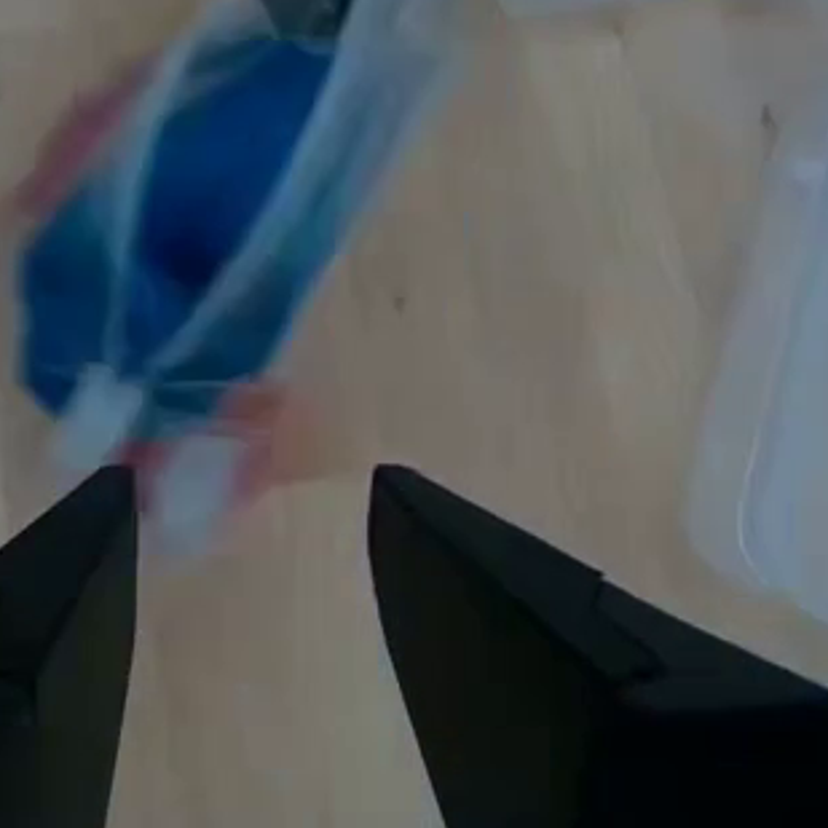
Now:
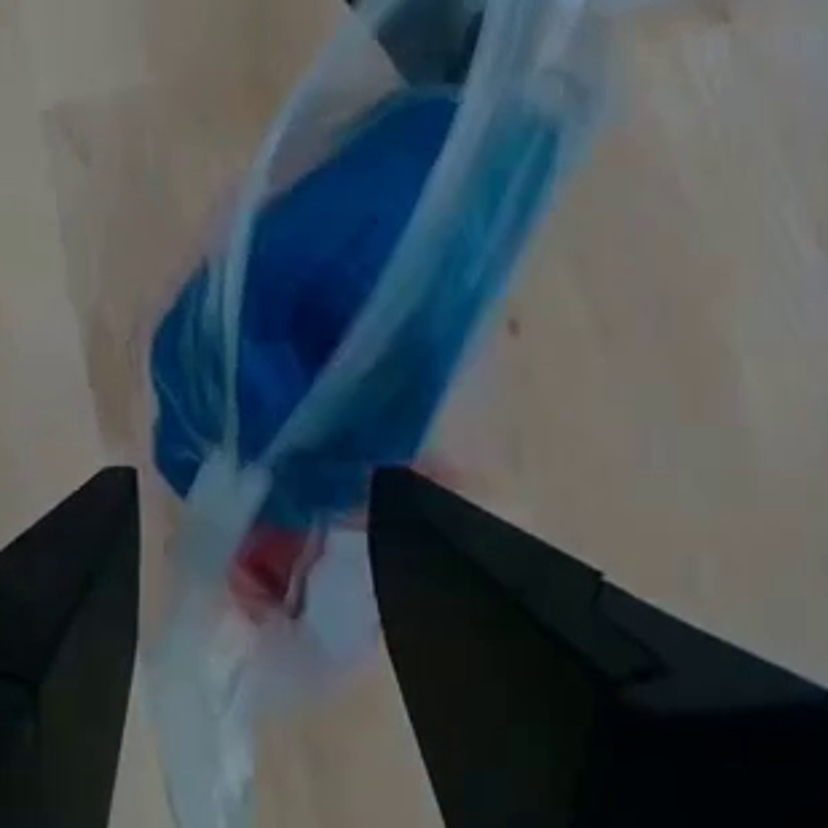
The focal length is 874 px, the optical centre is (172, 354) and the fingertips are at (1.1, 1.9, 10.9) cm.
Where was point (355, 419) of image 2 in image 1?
[221, 337]
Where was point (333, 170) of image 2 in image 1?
[210, 106]
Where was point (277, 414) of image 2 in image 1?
[157, 333]
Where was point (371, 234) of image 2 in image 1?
[246, 177]
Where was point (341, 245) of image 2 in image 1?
[217, 180]
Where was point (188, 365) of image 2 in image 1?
[69, 283]
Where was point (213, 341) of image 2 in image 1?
[98, 261]
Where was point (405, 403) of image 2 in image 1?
[263, 332]
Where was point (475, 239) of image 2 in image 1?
[341, 186]
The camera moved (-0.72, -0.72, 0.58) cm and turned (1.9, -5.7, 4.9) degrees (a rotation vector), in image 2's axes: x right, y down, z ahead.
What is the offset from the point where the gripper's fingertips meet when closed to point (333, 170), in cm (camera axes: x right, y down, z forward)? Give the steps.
In image 1: (210, 106)
Lens distortion: small
Without the rotation = (210, 106) rotated by (-1.9, 5.7, -4.9) degrees = (277, 129)
Parallax in x = 277 - 333 = -56 px
Pixels from centre = 277 - 172 = 105 px
Depth = (focal length * move right - pixels from centre * move ahead) / parallax = (874 * (-0.72) - 105 * 0.58) / (-56) = (-629.28 - 60.9) / (-56) = -690.18 / (-56) = 12.3 cm
Right of the camera = (x - centre x) * depth / focal length = (333 - 172) * 12.3 / 874 = 2.3 cm
Down from the camera = (y - centre y) * depth / focal length = (170 - 354) * 12.3 / 874 = -2.6 cm
Offset = (right, down, depth) - fingertips = (2.3, -2.6, 12.3) - (1.1, 1.9, 10.9) = (1.2, -4.5, 1.4) cm
Would closing now pinch that exact spot? no
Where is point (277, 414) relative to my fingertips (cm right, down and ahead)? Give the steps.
In image 1: (157, 333)
Lens distortion: small
Without the rotation = (157, 333) rotated by (-1.9, 5.7, -4.9) degrees = (244, 360)
Parallax in y = 360 - 414 = -54 px
Pixels from centre = 360 - 354 = 6 px
Depth = (focal length * move down - pixels from centre * move ahead) / parallax = (874 * (-0.72) - 6 * 0.58) / (-54) = (-629.28 - 3.48) / (-54) = -632.76 / (-54) = 11.7 cm
Right of the camera = (x - centre x) * depth / focal length = (277 - 172) * 11.7 / 874 = 1.4 cm
Down from the camera = (y - centre y) * depth / focal length = (414 - 354) * 11.7 / 874 = 0.8 cm
Offset = (right, down, depth) - fingertips = (1.4, 0.8, 11.7) - (1.1, 1.9, 10.9) = (0.3, -1.1, 0.8) cm
Would closing now pinch that exact spot? maybe
